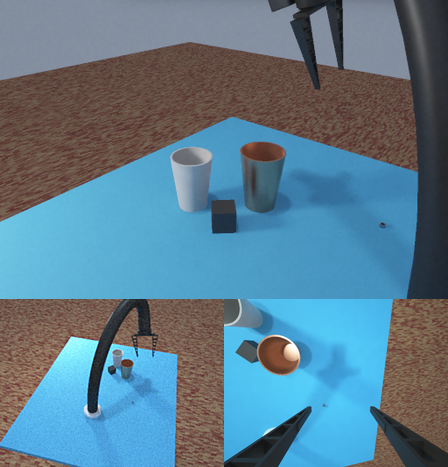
What's the range from the camera to the cup near <278, 355>? Give it in cm.
=> 26.4 cm.
Camera distance of the cube near <248, 351>? Give it in cm.
=> 24.1 cm.
Camera distance of point <254, 414>? Give it in cm.
=> 34.0 cm.
Please determine how far apart the cube near <248, 351> and the cup near <278, 355> are. Give it in cm.
=> 6.4 cm.
Tell me the distance between the camera and point <373, 370>. Give it in cm.
=> 36.0 cm.
Is the camera closer to point <258, 363> than to point <430, 322>? (yes/no)
=> Yes.
Which one is farther, camera-wise: point <251, 401> or point <360, 409>?
=> Point <360, 409>.
